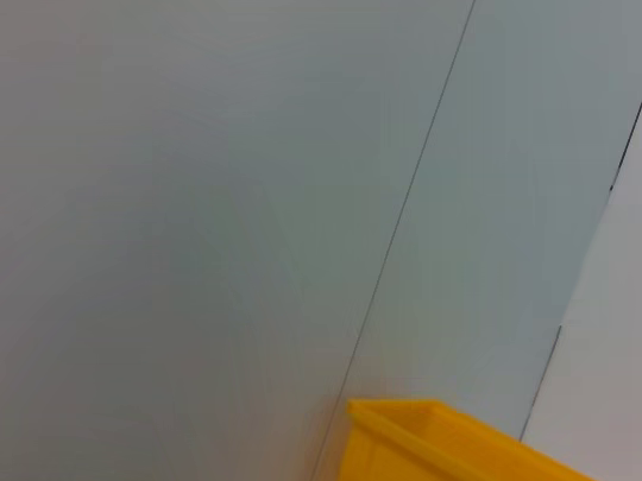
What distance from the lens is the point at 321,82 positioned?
50.6 centimetres

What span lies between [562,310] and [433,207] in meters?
0.363

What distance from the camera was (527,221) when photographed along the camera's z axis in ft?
2.580

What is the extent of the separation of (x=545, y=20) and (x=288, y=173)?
1.121ft

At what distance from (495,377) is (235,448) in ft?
1.292

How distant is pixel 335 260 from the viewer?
572 mm

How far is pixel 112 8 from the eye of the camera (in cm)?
37.9

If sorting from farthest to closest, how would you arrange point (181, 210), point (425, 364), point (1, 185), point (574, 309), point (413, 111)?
point (574, 309) → point (425, 364) → point (413, 111) → point (181, 210) → point (1, 185)

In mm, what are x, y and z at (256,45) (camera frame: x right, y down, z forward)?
(-41, -122, 455)

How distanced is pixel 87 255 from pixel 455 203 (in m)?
0.373

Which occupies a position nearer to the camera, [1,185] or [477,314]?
[1,185]

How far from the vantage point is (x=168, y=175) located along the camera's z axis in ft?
1.422

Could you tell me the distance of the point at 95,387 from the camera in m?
0.439

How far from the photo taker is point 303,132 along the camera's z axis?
0.507 m

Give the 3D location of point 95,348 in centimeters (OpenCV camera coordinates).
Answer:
(-13.5, 6.5, 43.1)

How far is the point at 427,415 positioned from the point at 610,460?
0.330 meters

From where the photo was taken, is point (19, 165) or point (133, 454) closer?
point (19, 165)

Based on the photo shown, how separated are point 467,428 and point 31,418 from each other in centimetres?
39.8

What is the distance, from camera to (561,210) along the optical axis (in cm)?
84.0

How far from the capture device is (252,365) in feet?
1.759

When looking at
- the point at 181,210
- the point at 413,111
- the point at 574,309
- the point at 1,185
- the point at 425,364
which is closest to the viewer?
the point at 1,185

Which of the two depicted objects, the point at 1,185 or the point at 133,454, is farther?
the point at 133,454

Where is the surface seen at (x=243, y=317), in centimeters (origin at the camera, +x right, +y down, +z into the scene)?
(-5.6, 5.5, 51.4)
